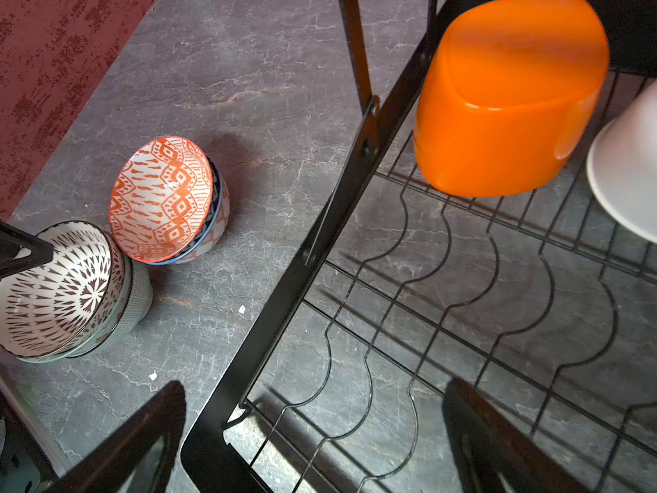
Query: The orange bowl at (509, 97) — depth? Measure in meters. Leave out the unit.
Result: 0.163
Query: Depth ordering question: the spot at pixel (216, 93) in front of the blue-patterned bowl at (213, 217) relative to the camera?
Result: No.
Query: At what distance from the camera does the grey bowl at (137, 294) appear? Measure in meters. Leave out the unit.
Result: 0.253
Query: depth of the spot at pixel (121, 328)
Measure in meters. Leave out the unit.
Result: 0.244
